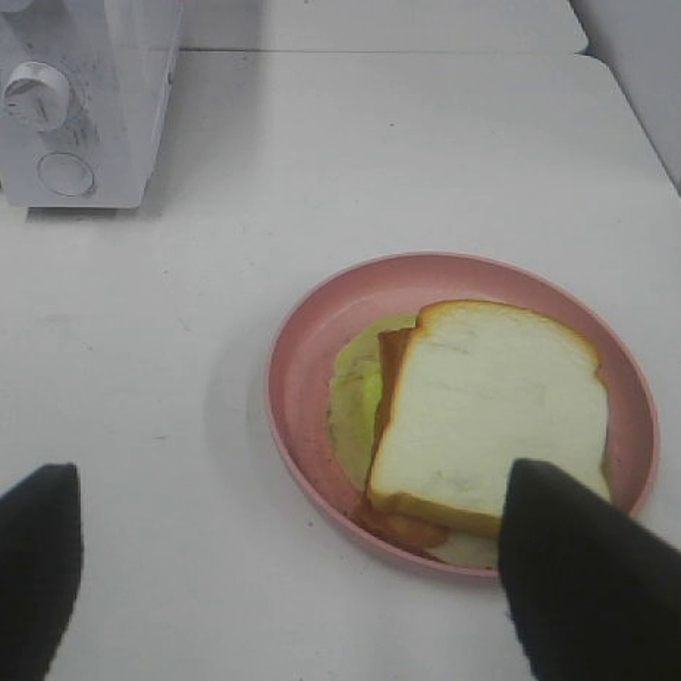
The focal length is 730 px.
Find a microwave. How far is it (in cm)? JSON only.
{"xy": [38, 94], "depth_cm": 42.8}
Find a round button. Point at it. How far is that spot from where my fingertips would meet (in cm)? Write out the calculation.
Where the fingertips would meet: pixel (293, 514), depth ≈ 12.0 cm
Round button: pixel (65, 172), depth ≈ 48.9 cm
Forward = object depth − fingertip depth = 48.9 − 12.0 = 36.9 cm
Right of the fingertips ≈ -15.1 cm
Down from the fingertips ≈ -13.2 cm
Distance = √(forward² + right² + down²) = √(36.9² + (-15.1)² + (-13.2)²) = 42.0 cm
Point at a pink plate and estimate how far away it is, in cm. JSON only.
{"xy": [404, 282], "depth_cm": 46.6}
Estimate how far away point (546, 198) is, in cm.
55.1
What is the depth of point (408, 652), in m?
0.34
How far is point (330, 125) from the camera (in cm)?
60.7
